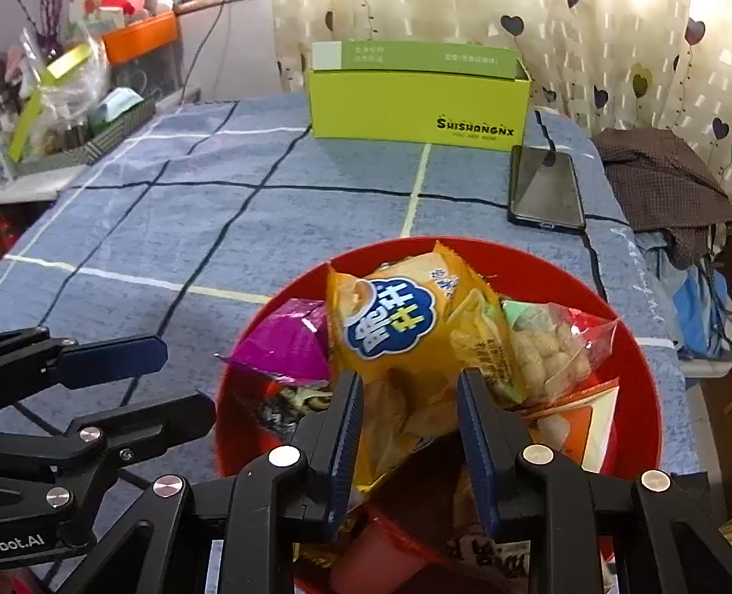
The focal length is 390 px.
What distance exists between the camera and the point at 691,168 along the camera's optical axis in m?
0.451

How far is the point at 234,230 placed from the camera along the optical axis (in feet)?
1.165

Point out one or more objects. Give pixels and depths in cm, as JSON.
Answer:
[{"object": "round red bowl", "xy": [640, 393], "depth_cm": 16.3}, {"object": "dark phone", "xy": [547, 189], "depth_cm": 35.9}, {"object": "purple packet", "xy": [282, 345], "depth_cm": 17.6}, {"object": "lime green open box", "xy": [419, 106], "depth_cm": 42.5}, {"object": "orange chip bag", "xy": [403, 336], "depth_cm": 13.8}, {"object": "brown garment", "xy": [665, 182], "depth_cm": 46.5}]

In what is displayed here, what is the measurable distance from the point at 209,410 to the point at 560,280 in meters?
0.199

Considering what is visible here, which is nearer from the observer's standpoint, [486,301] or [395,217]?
[486,301]

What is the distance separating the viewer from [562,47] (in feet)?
1.878

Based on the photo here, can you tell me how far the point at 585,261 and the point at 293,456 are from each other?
29.5cm

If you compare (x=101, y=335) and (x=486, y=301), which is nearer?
(x=486, y=301)

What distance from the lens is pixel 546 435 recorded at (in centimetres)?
13.7

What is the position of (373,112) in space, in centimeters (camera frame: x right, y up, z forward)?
(0.6, 22.5, 44.4)

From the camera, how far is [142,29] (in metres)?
0.605

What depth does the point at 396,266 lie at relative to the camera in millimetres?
170

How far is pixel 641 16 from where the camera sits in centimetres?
46.6

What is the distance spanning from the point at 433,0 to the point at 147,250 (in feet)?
2.127

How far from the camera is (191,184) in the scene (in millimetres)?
425

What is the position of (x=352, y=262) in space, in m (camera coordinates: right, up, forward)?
(-0.008, 0.021, 0.241)

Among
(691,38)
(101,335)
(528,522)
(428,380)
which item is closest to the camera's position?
(528,522)

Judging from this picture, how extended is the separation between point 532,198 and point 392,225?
0.140 meters
